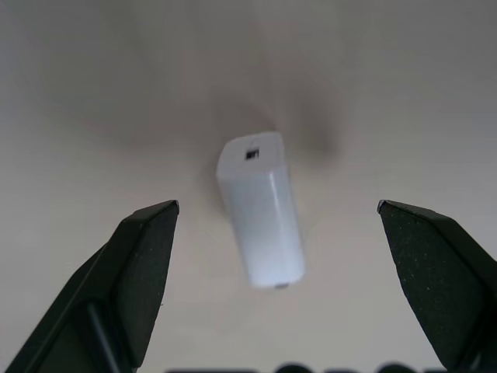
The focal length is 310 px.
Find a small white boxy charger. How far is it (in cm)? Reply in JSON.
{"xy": [261, 208], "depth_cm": 10.2}
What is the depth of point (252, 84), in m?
0.112
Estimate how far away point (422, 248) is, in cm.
7.9
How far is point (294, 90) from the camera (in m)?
0.112
